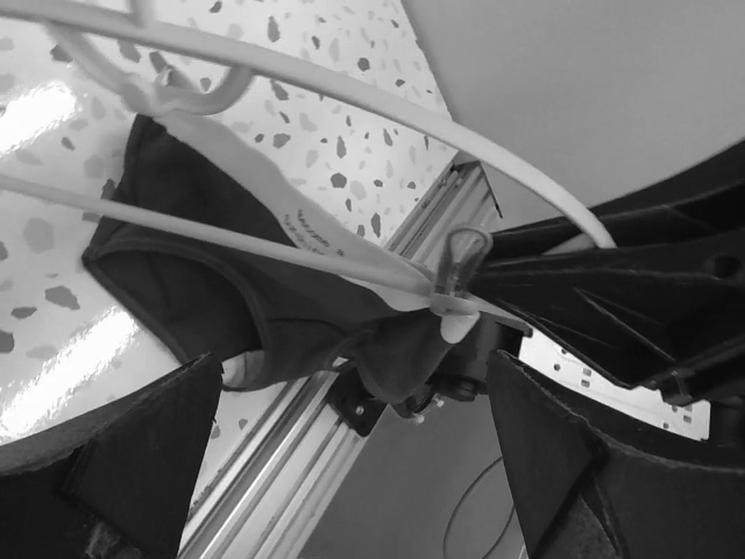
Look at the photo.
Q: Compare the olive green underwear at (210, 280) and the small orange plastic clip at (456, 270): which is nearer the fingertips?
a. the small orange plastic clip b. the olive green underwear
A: a
